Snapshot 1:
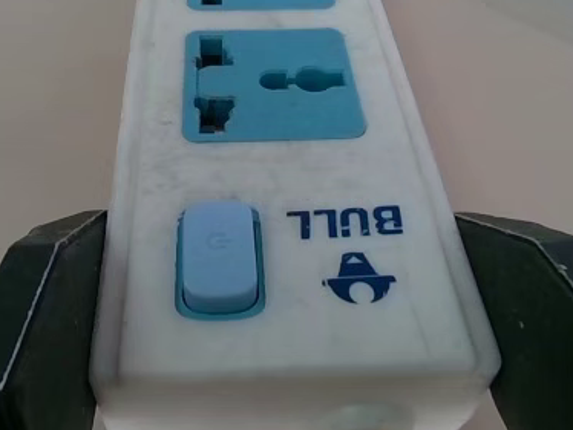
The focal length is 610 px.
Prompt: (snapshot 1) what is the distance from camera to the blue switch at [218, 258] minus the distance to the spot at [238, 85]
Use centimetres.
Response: -2.6 cm

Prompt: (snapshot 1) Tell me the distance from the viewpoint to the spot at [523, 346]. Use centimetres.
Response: 7.9 cm

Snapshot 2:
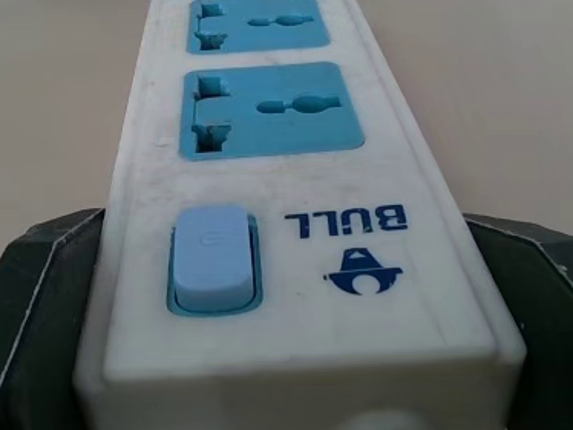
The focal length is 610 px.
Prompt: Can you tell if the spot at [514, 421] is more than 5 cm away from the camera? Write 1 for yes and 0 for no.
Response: 1

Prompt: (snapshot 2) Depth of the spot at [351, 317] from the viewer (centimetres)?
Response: 7.7 cm

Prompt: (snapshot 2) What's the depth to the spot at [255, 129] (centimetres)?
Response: 11.0 cm

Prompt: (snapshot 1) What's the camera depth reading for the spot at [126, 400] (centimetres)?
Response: 7.7 cm

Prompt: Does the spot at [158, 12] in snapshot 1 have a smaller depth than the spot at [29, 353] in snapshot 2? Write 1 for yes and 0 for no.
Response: 0

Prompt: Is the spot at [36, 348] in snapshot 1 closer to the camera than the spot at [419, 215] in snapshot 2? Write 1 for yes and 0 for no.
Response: 1

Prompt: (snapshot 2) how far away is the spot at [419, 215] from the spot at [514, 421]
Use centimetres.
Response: 2.9 cm

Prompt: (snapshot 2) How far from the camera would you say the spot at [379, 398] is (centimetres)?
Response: 7.5 cm

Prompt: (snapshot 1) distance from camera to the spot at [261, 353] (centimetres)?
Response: 7.9 cm

